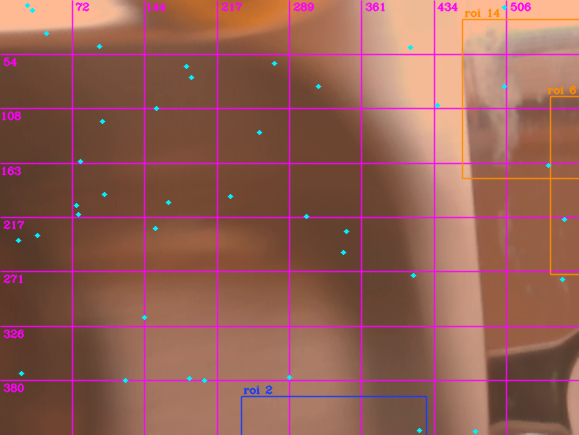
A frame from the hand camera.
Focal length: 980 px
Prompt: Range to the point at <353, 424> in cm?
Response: That's 48.7 centimetres.

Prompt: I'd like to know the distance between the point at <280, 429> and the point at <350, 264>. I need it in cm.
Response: It comes to 9.0 centimetres.

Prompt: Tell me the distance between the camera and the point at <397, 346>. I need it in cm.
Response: 49.1 centimetres.

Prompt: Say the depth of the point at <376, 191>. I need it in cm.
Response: Maybe 48.5 centimetres.

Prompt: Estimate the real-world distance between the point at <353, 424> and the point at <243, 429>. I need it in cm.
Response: Looks like 5.5 centimetres.

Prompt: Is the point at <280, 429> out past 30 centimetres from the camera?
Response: yes

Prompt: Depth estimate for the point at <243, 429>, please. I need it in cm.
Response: Approximately 49.1 centimetres.

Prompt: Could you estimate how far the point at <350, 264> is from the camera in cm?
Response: 49.9 centimetres or so.

